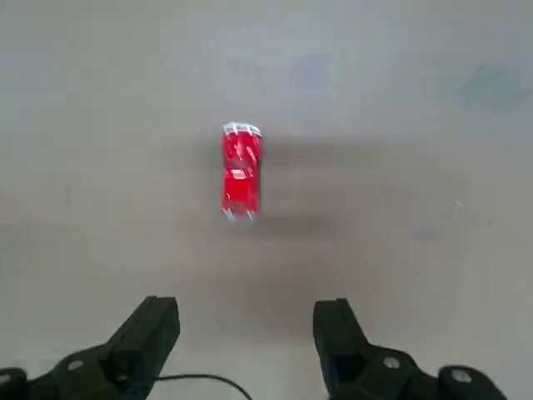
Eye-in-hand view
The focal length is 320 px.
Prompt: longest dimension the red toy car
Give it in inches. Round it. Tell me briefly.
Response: The real-world length of the red toy car comes to approximately 5 in.

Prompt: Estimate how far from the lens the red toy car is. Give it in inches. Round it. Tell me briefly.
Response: From where the picture was taken, the red toy car is about 15 in away.

